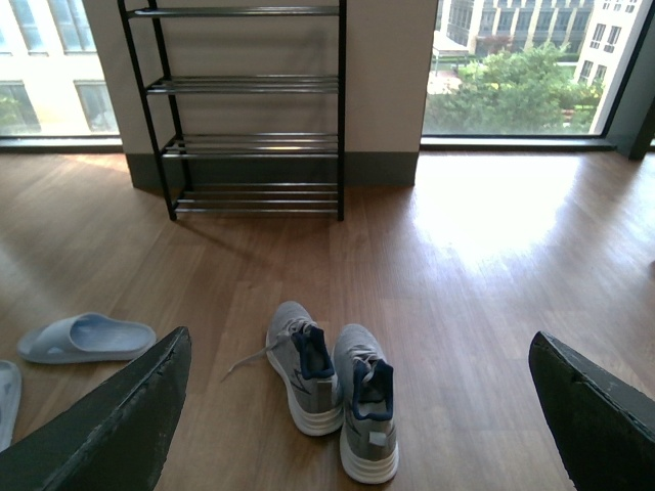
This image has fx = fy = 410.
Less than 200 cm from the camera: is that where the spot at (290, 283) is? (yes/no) Yes.
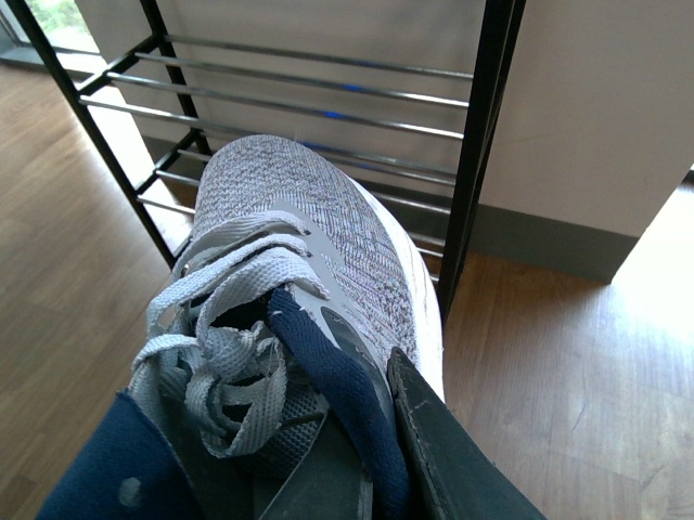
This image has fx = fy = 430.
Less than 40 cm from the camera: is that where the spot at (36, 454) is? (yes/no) No.
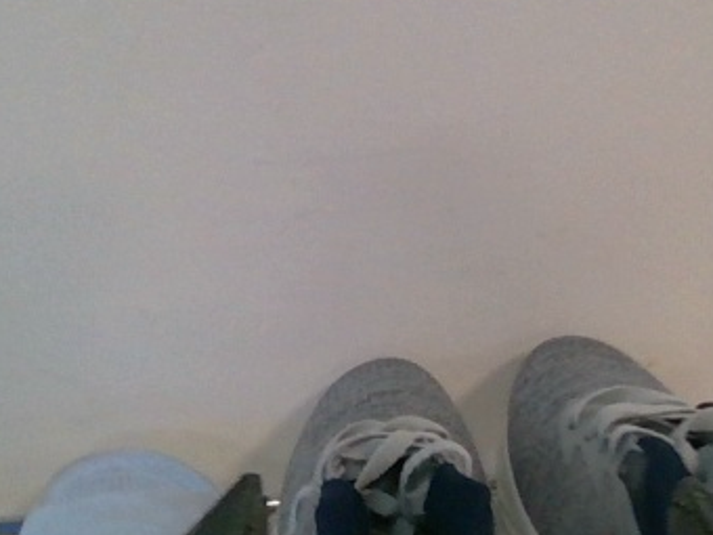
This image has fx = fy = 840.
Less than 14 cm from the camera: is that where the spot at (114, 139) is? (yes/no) No.
